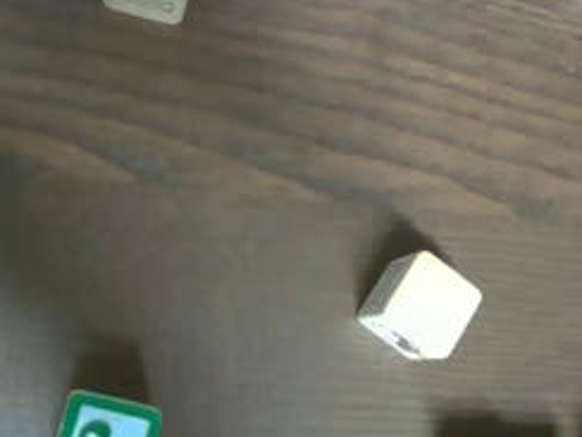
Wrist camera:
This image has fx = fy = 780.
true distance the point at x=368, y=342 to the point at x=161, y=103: 123 mm
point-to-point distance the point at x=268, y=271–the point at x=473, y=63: 132 mm
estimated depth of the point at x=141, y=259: 291 mm
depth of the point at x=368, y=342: 307 mm
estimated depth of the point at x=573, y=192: 344 mm
